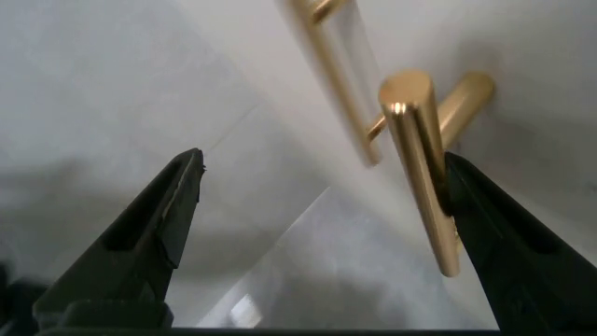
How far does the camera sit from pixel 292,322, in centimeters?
76.6 centimeters.

